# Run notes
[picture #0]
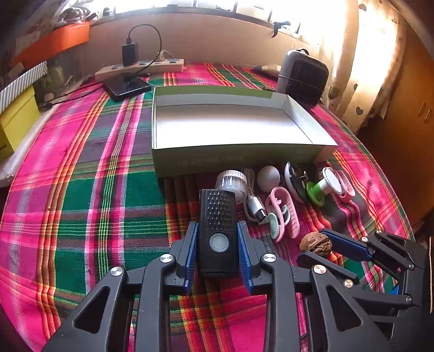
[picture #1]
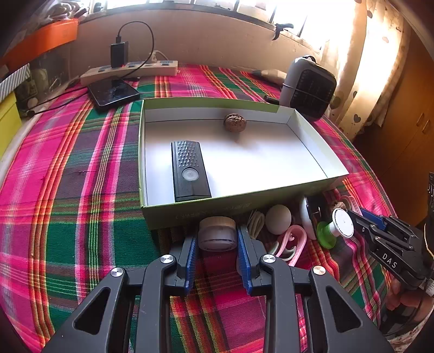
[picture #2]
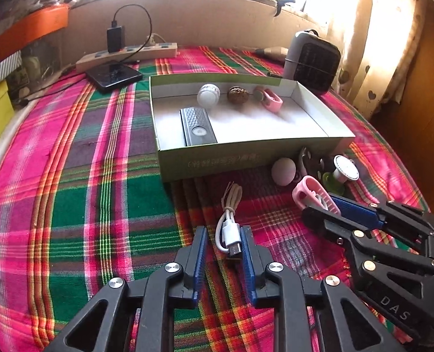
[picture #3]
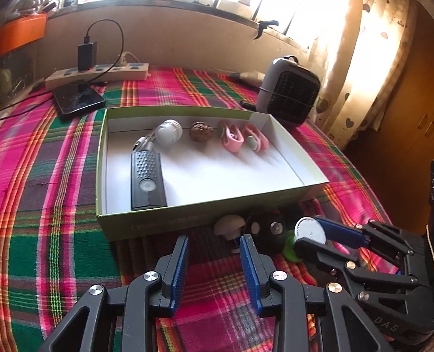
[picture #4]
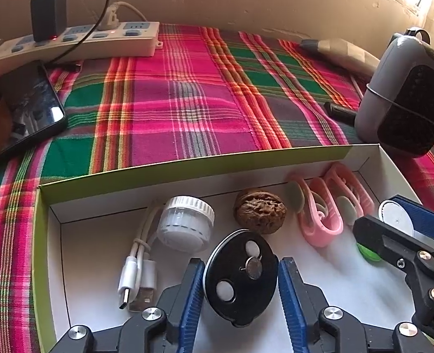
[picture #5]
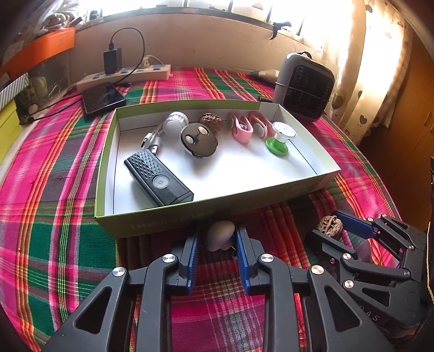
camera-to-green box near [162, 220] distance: 10.7 centimeters
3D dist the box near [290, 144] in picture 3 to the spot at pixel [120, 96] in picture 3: 28.9 centimeters
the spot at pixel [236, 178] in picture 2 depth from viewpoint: 16.5 centimeters
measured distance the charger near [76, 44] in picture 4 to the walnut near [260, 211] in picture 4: 28.2 centimeters
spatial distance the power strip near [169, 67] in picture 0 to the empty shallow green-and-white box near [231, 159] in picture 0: 36.4 centimeters
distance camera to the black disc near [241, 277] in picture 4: 10.9 centimeters
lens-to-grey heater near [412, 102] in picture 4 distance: 18.6 centimeters
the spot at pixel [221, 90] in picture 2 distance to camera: 25.2 centimeters
